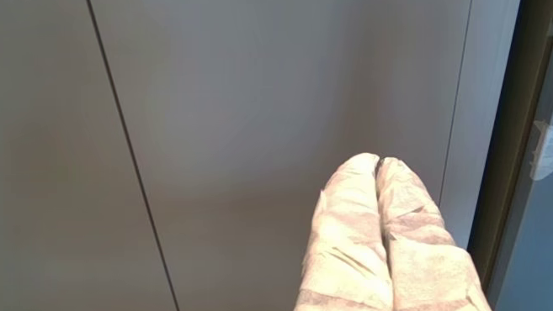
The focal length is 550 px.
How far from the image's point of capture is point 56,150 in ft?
2.410

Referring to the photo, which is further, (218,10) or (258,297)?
(258,297)

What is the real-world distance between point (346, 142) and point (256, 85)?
0.160 meters

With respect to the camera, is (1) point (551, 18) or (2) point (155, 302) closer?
(1) point (551, 18)

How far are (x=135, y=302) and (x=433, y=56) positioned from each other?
614 mm

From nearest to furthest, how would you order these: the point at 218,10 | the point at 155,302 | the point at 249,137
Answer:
the point at 218,10
the point at 249,137
the point at 155,302

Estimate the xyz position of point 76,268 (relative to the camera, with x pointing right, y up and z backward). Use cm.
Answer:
(-30.6, -17.4, -86.1)

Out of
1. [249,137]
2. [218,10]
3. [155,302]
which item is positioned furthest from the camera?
[155,302]

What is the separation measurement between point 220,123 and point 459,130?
1.154ft

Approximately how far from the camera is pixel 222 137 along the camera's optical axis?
0.758 m

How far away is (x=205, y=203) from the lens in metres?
0.823

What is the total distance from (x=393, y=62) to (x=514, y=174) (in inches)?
10.99

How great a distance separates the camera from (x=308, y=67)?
714 mm

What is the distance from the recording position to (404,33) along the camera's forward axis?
70.5 cm

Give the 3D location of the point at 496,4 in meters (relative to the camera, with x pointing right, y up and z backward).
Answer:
(0.280, 0.193, -0.701)

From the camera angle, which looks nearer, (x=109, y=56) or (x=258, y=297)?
(x=109, y=56)

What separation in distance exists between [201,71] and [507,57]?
1.418ft

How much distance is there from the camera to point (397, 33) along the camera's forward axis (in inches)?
27.69

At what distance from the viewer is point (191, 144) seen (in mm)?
756

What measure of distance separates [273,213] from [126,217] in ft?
0.705

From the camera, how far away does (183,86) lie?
706 millimetres

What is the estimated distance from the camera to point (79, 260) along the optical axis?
0.853 meters

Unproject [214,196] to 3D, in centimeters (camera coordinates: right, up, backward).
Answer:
(-9.1, -6.0, -81.6)
